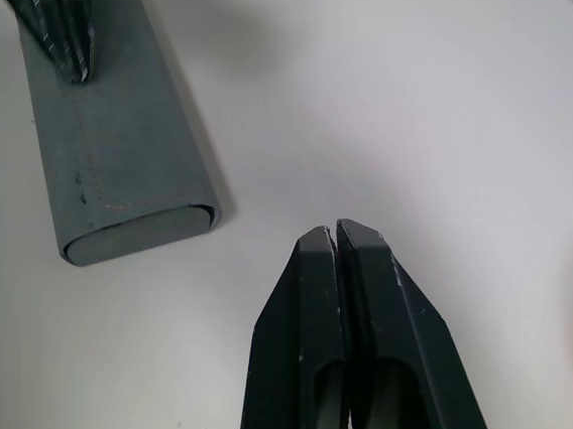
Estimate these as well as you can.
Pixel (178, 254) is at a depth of 175mm.
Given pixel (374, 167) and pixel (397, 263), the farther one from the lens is pixel (374, 167).
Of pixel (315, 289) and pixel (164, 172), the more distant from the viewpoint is pixel (164, 172).
